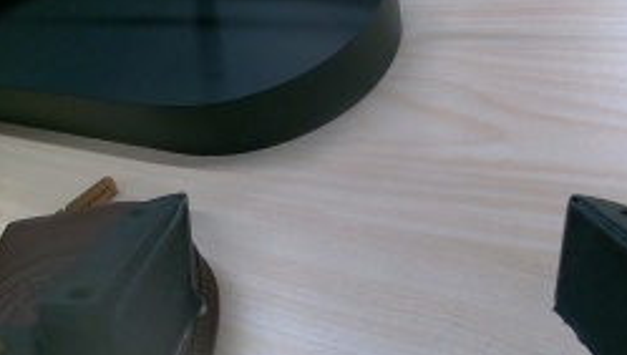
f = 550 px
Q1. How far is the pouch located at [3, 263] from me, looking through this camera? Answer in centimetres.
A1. 19.0

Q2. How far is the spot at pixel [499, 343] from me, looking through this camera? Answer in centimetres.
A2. 15.9

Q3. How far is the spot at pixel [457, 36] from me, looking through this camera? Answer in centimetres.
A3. 25.5

